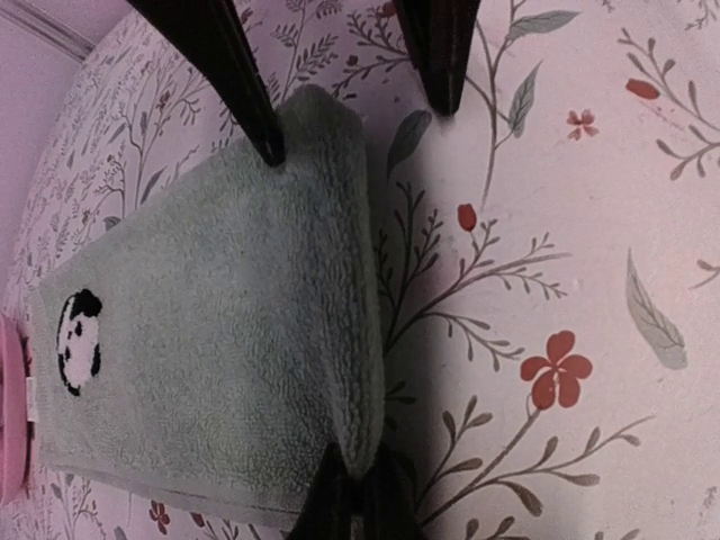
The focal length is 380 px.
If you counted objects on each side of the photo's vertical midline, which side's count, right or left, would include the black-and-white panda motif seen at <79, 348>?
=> left
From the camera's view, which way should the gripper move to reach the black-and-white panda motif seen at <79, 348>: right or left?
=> left
